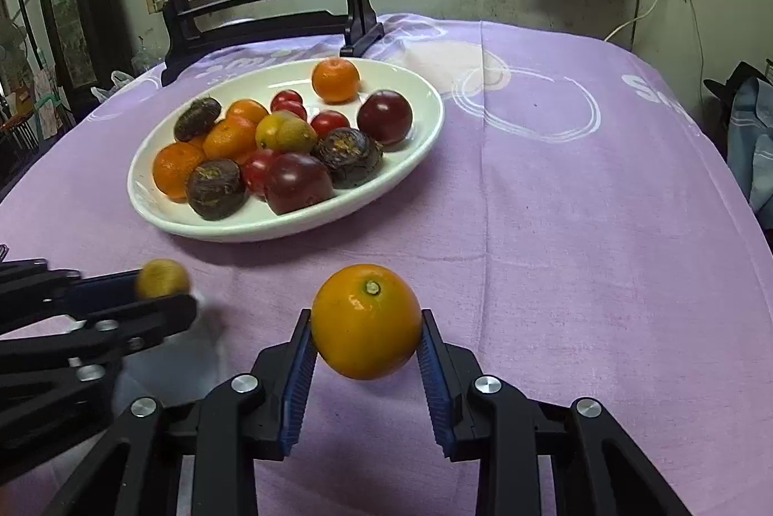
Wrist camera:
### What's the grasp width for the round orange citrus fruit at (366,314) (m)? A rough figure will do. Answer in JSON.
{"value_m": 0.03}

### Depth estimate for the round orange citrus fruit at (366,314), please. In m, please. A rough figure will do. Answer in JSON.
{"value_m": 0.10}

